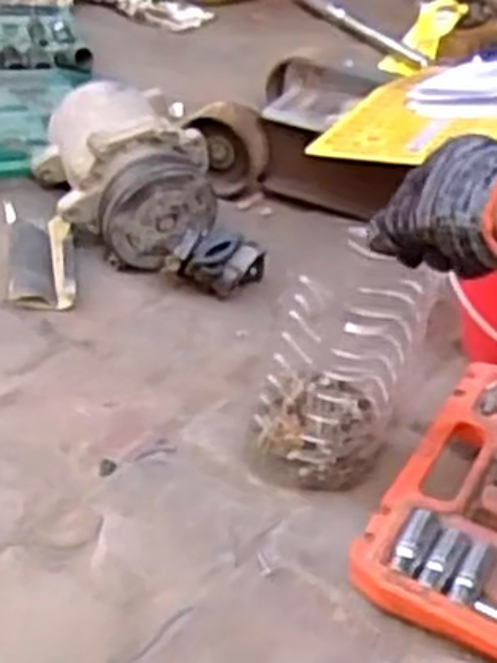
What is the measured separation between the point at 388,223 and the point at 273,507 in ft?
0.693

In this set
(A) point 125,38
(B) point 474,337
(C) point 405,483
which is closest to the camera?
(C) point 405,483

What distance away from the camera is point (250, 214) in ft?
3.305

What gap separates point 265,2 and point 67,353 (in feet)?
2.827

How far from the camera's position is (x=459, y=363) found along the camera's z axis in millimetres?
837

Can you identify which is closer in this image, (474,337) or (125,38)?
(474,337)

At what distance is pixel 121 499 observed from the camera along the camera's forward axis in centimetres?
67.8

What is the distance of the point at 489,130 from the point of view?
36.50 inches

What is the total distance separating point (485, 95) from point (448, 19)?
509mm

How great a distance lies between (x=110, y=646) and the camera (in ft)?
1.924

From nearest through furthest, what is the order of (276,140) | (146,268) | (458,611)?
(458,611) < (146,268) < (276,140)

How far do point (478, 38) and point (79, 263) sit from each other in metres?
0.740

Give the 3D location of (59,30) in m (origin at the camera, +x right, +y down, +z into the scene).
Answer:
(-0.234, -0.372, 1.271)

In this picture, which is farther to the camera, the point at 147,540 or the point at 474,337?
the point at 474,337

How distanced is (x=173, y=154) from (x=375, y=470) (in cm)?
32.3

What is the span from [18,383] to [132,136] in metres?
0.240

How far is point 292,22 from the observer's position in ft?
4.752

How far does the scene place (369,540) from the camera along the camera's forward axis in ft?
2.054

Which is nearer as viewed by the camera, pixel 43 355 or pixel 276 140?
pixel 43 355

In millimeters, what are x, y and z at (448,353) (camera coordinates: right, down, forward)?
(165, 18, 844)

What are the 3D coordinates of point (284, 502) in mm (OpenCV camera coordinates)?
(24, 114, 687)

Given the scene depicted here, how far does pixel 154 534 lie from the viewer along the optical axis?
2.153 feet

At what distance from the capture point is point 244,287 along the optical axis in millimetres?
884
